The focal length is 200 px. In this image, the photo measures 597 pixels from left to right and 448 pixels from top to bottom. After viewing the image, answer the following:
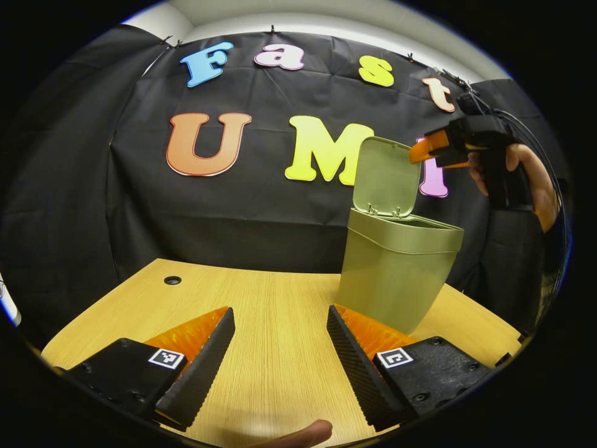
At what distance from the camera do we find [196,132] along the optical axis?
1.801 feet

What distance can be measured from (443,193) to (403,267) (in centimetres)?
62.2

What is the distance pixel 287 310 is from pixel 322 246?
337 mm

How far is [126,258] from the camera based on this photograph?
53.5 centimetres

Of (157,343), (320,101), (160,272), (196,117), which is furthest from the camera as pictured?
(320,101)

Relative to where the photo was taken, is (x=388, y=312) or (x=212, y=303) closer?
(x=388, y=312)

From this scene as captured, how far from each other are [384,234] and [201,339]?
10.49 inches

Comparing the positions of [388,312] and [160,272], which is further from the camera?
[160,272]

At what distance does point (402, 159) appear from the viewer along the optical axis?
1.297 ft

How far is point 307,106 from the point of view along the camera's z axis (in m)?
0.64

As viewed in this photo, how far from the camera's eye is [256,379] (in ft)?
0.67

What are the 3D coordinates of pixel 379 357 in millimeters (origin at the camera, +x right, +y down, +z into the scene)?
(39, 69, 66)

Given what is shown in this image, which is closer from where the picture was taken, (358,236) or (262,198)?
(358,236)

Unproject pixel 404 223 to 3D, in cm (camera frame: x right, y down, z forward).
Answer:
(24.8, -0.2, 41.9)

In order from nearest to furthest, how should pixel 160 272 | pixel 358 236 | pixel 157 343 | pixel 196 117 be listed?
pixel 157 343
pixel 358 236
pixel 160 272
pixel 196 117

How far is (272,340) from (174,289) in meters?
0.28

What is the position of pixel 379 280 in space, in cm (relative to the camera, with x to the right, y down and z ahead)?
(12.6, 9.8, 27.9)

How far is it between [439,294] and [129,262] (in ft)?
3.67

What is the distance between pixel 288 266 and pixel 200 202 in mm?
388

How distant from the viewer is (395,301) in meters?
0.28

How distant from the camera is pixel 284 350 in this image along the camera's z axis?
28.4cm

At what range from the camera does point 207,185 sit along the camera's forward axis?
22.90 inches

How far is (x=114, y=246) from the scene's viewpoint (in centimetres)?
51.1
